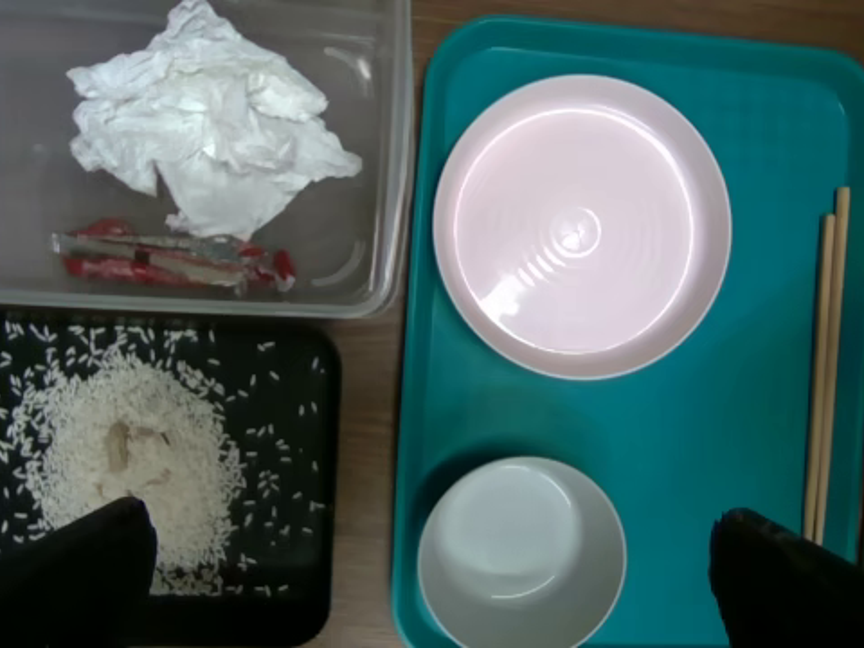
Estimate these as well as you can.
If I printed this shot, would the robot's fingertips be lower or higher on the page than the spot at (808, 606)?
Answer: Higher.
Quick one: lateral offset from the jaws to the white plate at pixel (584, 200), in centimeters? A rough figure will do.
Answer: right: 10
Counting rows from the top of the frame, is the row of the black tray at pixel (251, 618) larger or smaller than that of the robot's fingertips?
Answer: Larger.
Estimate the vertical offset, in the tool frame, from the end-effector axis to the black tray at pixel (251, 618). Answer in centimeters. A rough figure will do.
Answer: down: 25
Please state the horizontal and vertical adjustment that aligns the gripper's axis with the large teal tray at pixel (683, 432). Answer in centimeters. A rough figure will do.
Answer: right: 16 / down: 16
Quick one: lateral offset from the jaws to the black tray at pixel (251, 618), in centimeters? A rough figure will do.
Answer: left: 12
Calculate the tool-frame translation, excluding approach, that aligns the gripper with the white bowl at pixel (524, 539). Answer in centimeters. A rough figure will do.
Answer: right: 6 / down: 22
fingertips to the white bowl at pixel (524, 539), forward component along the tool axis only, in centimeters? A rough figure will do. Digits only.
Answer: 21
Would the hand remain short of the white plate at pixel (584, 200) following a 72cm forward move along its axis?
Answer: No.
